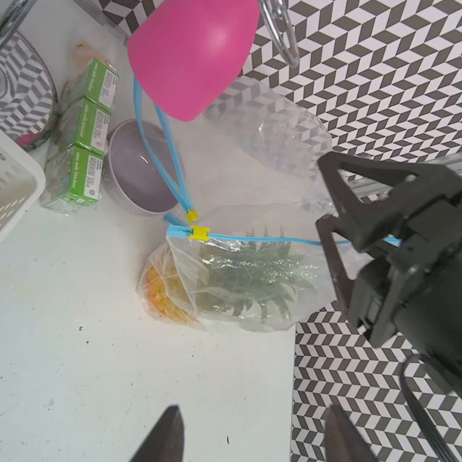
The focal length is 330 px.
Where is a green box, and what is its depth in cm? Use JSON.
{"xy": [92, 85], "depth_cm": 35.8}
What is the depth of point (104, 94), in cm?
36.8
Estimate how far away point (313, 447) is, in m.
0.739
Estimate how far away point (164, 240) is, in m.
0.495
